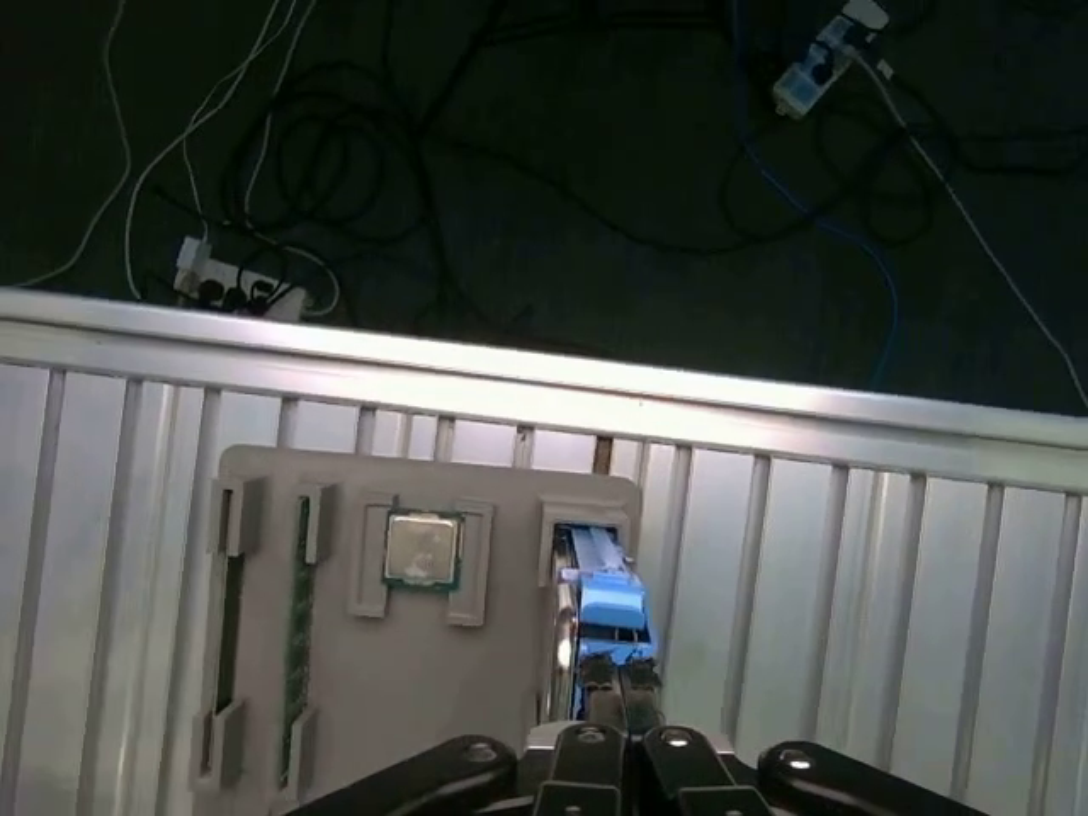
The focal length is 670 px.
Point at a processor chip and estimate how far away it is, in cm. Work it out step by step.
Location: (420, 539)
Endpoints: (419, 587), (425, 513)
Size in pixels = sqrt((425 - 419)**2 + (587 - 513)**2) = 74 px
Real size ~ 3.6 cm
Depth = focal length * real size / size in pixels = 670 * 3.6 / 74 = 32.6 cm
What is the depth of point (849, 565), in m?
0.34
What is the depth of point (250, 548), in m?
0.32
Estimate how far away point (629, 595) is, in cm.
17.8
